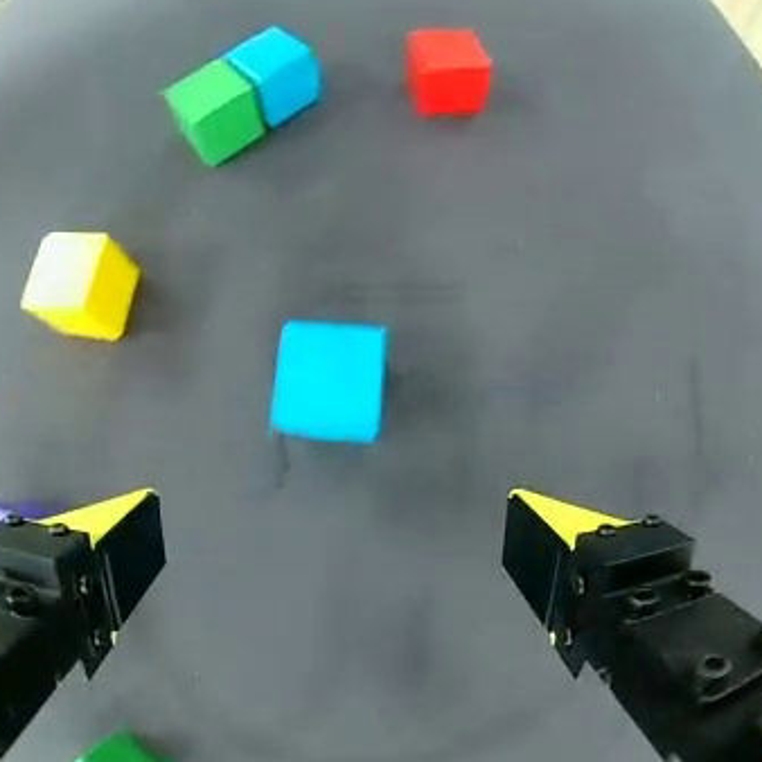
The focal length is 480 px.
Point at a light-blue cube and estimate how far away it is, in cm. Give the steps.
Location: (328, 393)
Endpoints: (324, 441), (332, 324)
Apparent size = √((332 - 324)² + (441 - 324)²) = 117 px
True size ≈ 3.4 cm
Depth = focal length · true size / apparent size = 480 · 3.4 / 117 = 13.9 cm
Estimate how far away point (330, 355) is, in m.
0.137
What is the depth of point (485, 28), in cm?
22.8
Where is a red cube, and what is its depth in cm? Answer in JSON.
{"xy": [449, 64], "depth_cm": 17.8}
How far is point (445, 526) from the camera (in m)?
0.147
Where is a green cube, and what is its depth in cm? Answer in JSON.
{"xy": [213, 104], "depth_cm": 17.3}
